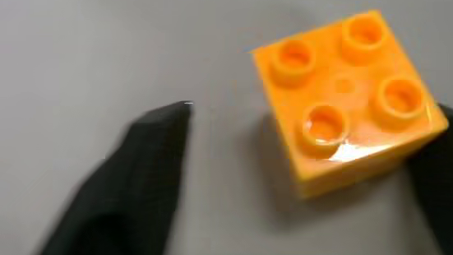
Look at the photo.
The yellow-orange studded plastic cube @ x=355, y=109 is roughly 3.6 cm across.
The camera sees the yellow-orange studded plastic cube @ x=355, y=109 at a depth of 7.8 cm.
